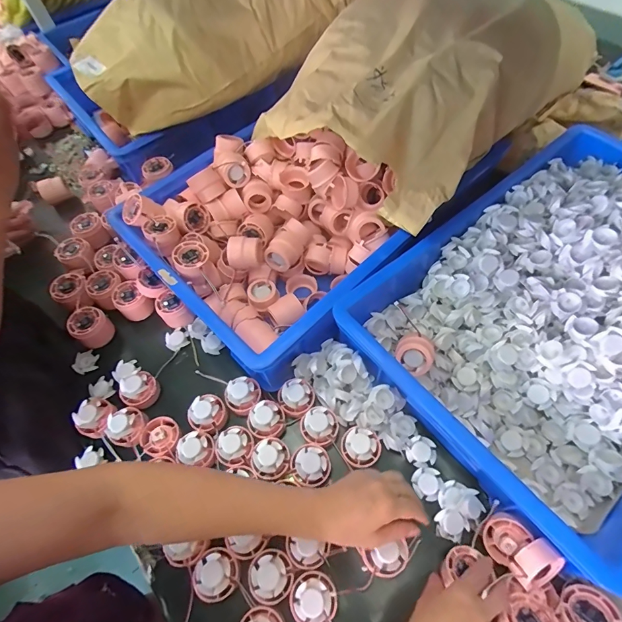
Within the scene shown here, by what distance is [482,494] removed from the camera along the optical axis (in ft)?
1.58

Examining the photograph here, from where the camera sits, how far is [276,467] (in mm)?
501

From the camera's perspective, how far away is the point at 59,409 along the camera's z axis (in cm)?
55.6

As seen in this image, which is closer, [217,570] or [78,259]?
[217,570]

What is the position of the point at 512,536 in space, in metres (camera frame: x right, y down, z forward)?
(0.238, 0.266, 0.444)

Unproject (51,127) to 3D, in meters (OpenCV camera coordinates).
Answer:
(-0.678, -0.478, 0.981)

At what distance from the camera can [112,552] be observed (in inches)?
40.75

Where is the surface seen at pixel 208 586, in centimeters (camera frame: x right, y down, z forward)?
(-11.8, 31.7, 43.3)

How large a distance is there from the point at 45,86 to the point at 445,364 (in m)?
1.14

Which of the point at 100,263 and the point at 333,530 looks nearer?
the point at 333,530

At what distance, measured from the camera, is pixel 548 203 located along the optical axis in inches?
21.95

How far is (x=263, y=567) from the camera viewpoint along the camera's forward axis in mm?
441

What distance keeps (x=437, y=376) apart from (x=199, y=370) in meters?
0.37

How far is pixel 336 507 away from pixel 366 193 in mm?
483

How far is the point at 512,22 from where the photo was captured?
54.1 centimetres

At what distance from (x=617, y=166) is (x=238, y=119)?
0.70 metres

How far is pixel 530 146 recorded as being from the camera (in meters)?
0.69

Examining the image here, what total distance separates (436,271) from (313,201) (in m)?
0.24

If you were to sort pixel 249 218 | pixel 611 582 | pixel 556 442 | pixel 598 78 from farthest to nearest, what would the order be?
pixel 598 78 → pixel 249 218 → pixel 556 442 → pixel 611 582

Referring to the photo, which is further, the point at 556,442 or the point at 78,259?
the point at 78,259

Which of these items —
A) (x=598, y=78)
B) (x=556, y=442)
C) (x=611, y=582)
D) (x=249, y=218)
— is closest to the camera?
(x=611, y=582)

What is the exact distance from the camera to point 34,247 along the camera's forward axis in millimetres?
769

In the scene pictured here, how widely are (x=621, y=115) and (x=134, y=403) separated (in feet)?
3.42
